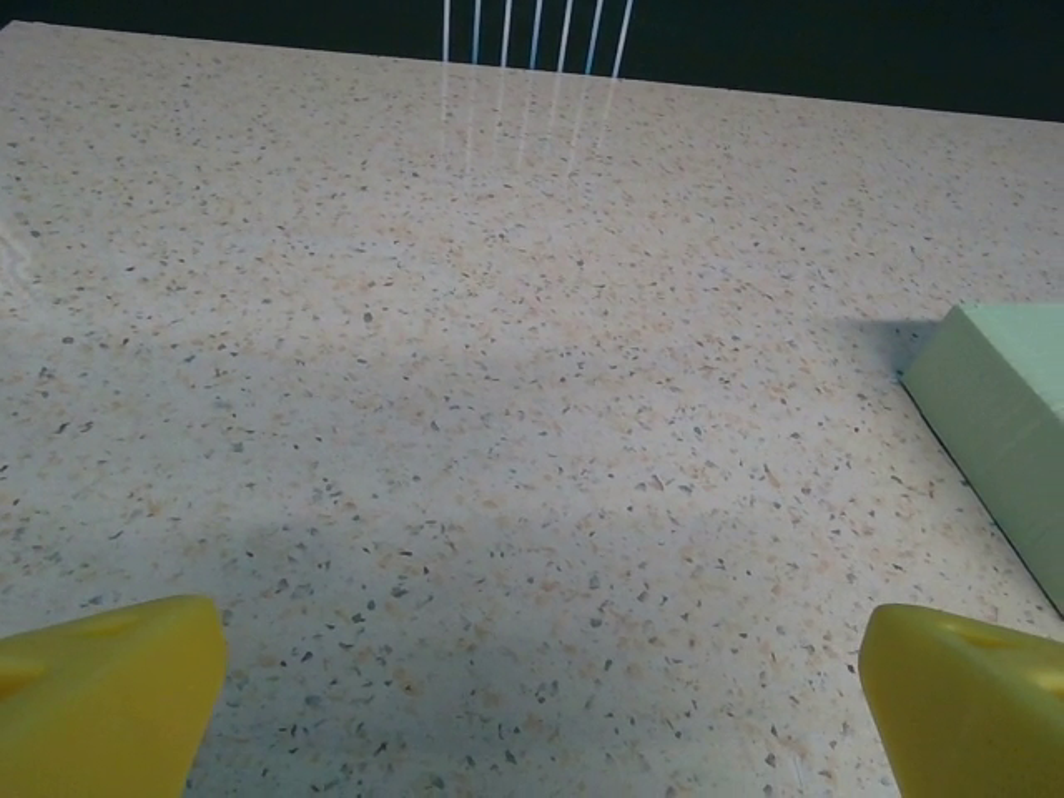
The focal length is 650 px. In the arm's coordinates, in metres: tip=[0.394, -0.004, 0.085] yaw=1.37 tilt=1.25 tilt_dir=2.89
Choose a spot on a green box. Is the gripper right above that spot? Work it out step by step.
Green box: pixel (985, 383)
Spot straight below the gripper: (496, 774)
Gap right in the picture ~ 0.157 m
Gap up in the picture ~ 0.116 m
Picture right, in the arm's axes = (cos(yaw), sin(yaw)) = (cos(1.37), sin(1.37)) = (0.199, 0.980)
Picture up, in the arm's axes = (-sin(yaw), cos(yaw)) = (-0.980, 0.199)
Move = gap right * picture right + gap up * picture up = 0.157 * (0.199, 0.980) + 0.116 * (-0.980, 0.199) = (-0.082, 0.177) m
New position = tip + move = (0.394, -0.004) + (-0.082, 0.177) = (0.312, 0.173) m
Distance to move = sqrt((-0.082)**2 + 0.177**2) = 0.195 m
Lined up (within 0.02 m)? 0.195 >= 0.02, so no
